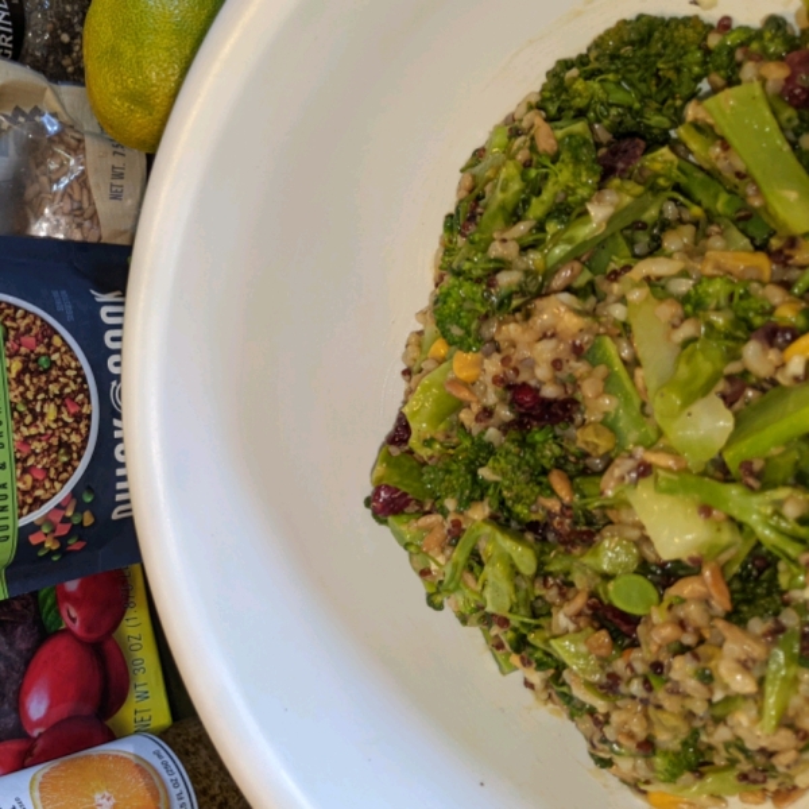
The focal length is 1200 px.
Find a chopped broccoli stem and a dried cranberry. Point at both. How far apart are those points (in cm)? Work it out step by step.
Chopped broccoli stem: pixel (624, 395), depth ≈ 31.3 cm
Dried cranberry: pixel (540, 407), depth ≈ 32.7 cm
Offset across the image ≈ 2.1 cm
Depth offset = 32.7 - 31.3 = 1.4 cm
Total distance = √(offset across the image² + depth offset²) = √(2.1² + 1.4²) = 2.5 cm
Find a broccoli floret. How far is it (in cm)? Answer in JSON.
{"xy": [633, 77], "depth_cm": 32.7}
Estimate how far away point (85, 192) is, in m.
0.429
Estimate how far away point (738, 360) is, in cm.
30.5
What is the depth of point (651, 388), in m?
0.309
